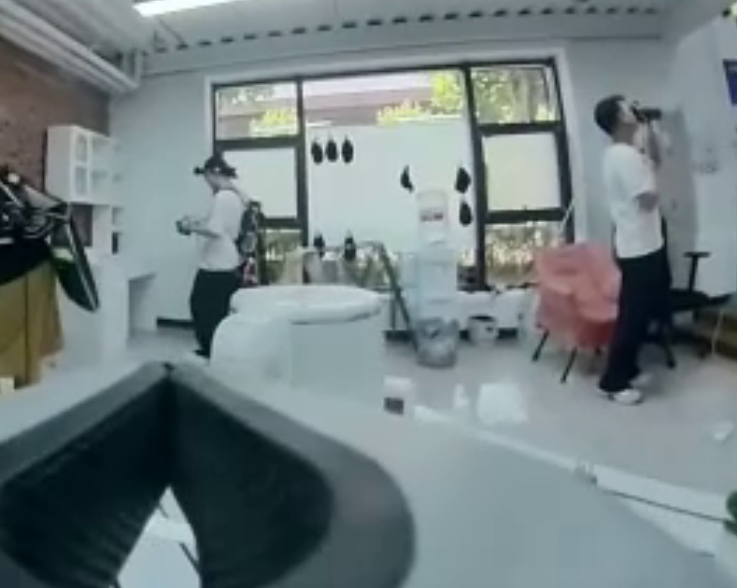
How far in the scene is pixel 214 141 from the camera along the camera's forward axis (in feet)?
13.066

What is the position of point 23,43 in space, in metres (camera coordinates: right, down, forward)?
(-2.399, -1.771, 1.982)

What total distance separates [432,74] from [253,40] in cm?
180.3

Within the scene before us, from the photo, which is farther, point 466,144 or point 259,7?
point 466,144

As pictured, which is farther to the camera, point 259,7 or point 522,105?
point 522,105

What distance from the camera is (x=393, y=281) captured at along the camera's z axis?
3855 millimetres

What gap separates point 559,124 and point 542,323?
77.61 inches

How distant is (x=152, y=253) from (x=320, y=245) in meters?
1.709

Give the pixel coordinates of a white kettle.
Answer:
[298,323]

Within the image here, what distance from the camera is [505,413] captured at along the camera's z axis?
8.748 ft

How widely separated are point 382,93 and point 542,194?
1806mm

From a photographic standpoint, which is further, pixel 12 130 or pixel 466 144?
pixel 466 144

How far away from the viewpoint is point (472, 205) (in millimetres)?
4237

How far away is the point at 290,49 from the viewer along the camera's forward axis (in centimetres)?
352.5

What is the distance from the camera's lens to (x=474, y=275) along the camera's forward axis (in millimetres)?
4358

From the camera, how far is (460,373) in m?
3.294

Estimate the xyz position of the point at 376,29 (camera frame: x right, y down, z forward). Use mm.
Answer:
(243, -2362, 3555)

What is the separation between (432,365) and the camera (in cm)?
348.2
